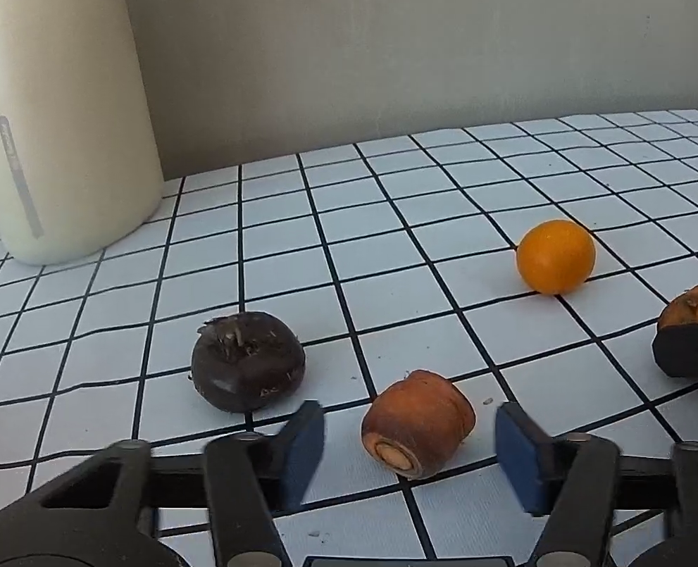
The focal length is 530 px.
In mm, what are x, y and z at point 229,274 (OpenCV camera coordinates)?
(-64, -5, 275)

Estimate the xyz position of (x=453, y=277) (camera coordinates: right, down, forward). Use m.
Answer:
(0.050, -0.003, 0.249)

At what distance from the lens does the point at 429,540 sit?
5.47 inches

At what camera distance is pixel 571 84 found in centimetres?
44.9

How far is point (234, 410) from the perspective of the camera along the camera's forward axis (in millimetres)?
184

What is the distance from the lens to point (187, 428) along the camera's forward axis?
0.19 m

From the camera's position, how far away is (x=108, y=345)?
0.24 m

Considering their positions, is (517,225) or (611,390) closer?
(611,390)

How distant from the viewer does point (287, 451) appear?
0.334ft

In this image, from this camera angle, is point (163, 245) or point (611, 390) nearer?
point (611, 390)

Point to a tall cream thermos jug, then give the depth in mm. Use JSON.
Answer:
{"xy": [48, 82], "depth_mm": 256}

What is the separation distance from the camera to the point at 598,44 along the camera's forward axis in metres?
0.43

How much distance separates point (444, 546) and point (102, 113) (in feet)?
0.97

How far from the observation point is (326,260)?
0.901 feet

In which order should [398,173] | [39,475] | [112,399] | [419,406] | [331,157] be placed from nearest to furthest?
[419,406], [39,475], [112,399], [398,173], [331,157]

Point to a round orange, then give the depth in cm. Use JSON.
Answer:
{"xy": [555, 256], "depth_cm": 21.2}

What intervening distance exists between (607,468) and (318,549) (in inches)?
3.68

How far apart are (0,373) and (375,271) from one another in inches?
8.00

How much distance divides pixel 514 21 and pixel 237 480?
0.45 meters
